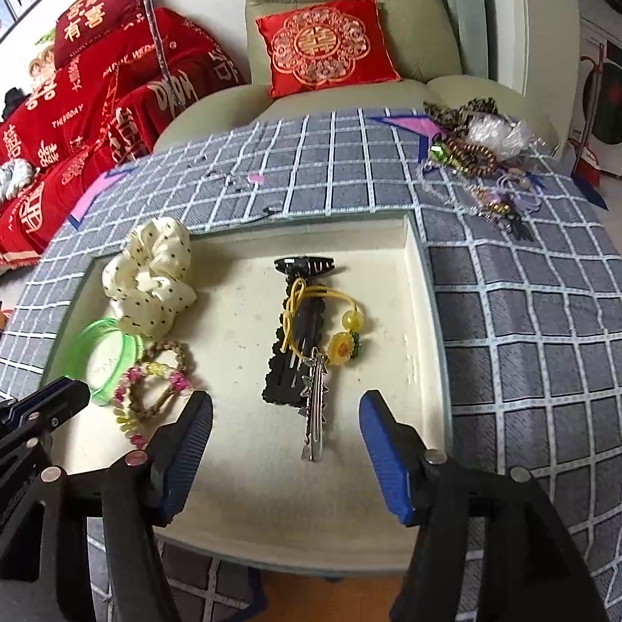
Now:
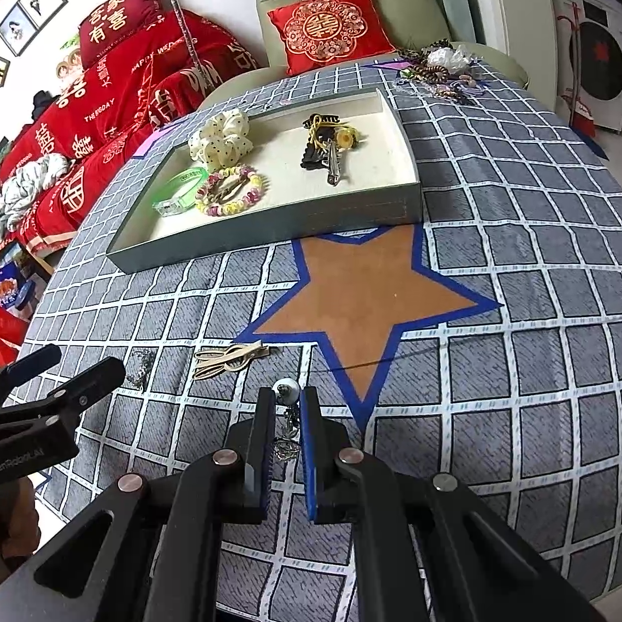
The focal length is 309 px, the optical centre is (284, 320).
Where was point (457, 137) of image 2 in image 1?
[515, 347]
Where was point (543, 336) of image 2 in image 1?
out of view
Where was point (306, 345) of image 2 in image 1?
out of view
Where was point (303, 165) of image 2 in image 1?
[266, 395]
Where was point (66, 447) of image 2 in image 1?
on the gripper
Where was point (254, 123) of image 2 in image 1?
[201, 246]
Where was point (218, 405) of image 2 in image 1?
out of view
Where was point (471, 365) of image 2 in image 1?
out of view
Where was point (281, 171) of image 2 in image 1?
[233, 383]
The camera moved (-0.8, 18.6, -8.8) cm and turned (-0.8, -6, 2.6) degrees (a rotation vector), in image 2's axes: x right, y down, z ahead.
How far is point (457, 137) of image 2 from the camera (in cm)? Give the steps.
Same point in image 1: (515, 347)
Lens distortion: too large to triangulate
Estimated depth ~ 22.7 cm
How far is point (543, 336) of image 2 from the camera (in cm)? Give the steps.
Same point in image 1: out of view, so can't triangulate
Estimated depth ~ 12.7 cm
